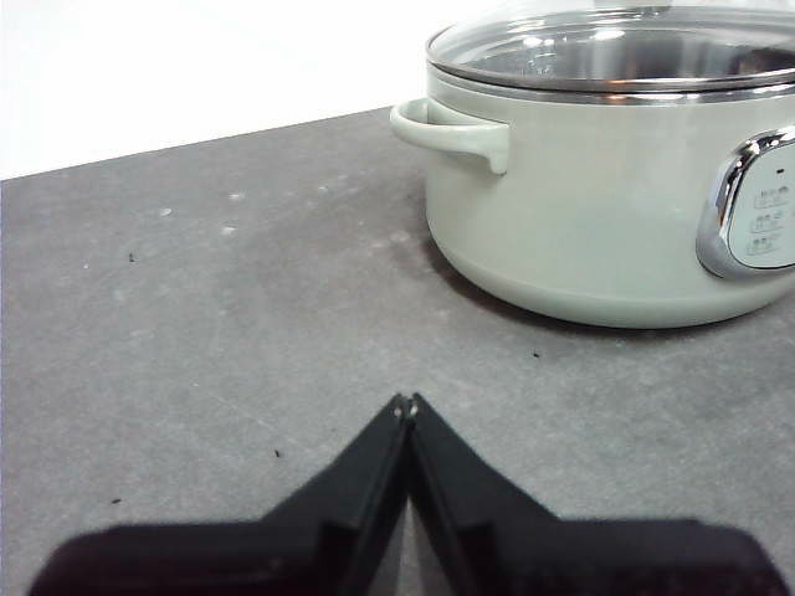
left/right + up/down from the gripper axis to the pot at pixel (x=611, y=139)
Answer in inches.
3.6 in to the right / 2.0 in up

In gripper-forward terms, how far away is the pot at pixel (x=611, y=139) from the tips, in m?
0.144 m

